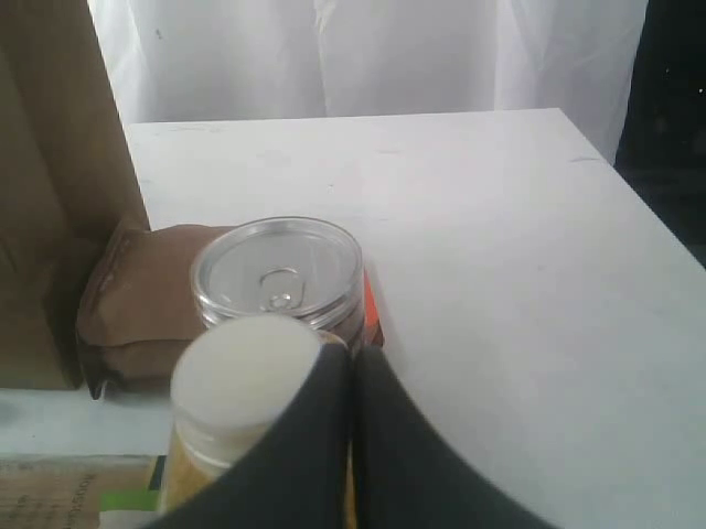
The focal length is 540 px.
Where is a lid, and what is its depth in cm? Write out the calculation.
Pixel: (295, 267)
Edges: (196, 259), (361, 278)
Size in the image = sqrt((361 - 196)^2 + (278 - 259)^2) = 166 px
True size: about 7.1 cm
Distance from the camera = focal length * true size / size in the image = 540 * 7.1 / 166 = 23.1 cm
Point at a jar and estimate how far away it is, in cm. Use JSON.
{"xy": [244, 369], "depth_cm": 12.5}
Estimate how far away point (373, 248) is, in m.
0.45
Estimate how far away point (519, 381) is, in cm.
31.8
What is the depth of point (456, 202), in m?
0.50
